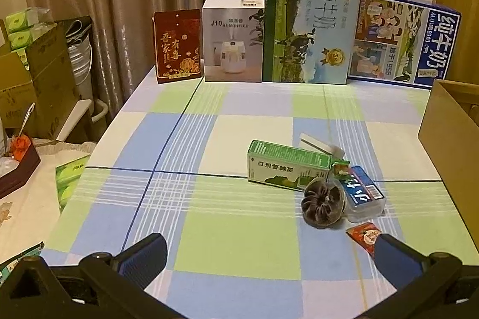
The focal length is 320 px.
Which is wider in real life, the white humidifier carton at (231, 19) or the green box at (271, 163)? the white humidifier carton
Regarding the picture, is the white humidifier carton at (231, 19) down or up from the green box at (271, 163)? up
